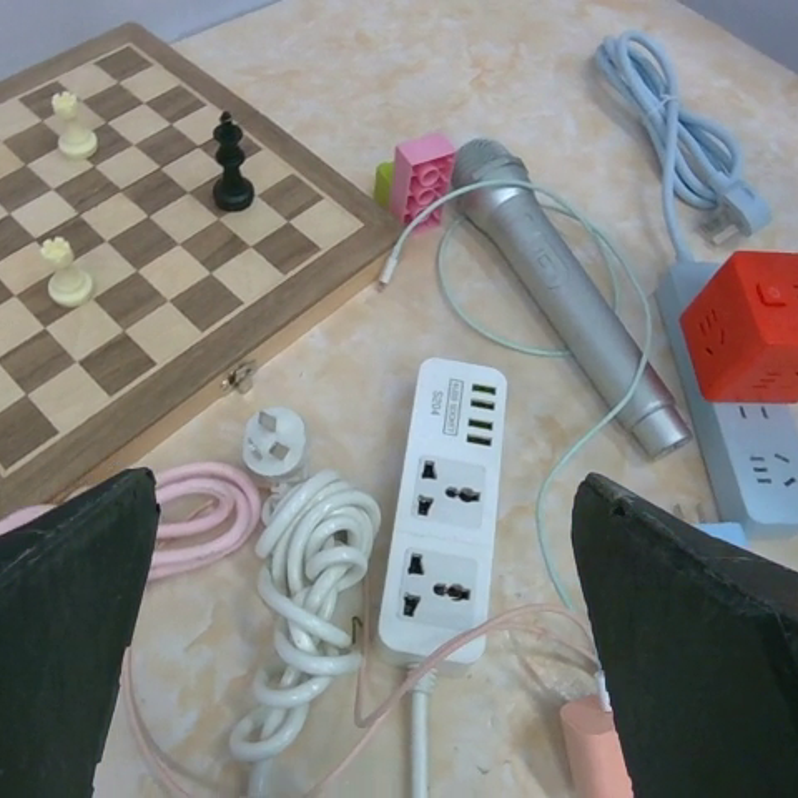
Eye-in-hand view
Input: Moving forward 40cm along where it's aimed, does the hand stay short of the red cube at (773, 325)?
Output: No
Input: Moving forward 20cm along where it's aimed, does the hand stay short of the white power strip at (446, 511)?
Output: No
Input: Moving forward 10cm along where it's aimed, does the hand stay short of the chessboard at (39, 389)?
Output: Yes
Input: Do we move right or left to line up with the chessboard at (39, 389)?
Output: Left
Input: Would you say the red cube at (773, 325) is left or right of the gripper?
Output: Right
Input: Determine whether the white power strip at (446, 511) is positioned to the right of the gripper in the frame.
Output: Yes
